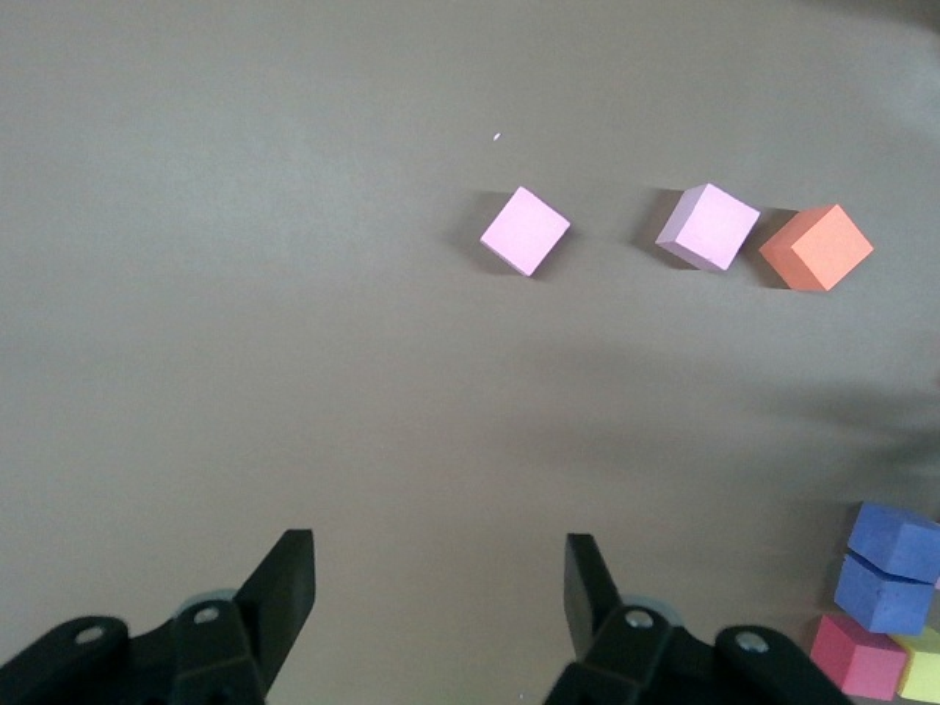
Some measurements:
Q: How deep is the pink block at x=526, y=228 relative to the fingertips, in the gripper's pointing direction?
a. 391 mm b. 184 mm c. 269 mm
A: a
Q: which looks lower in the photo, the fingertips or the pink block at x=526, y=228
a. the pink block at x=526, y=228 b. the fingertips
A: b
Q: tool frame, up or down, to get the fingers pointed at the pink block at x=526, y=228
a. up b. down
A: a
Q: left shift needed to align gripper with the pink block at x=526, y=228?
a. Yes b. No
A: b
